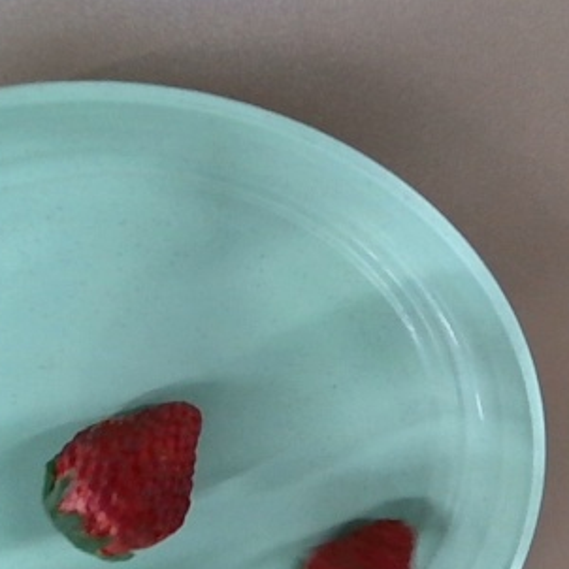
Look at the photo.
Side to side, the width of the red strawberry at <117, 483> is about 3.4 cm.
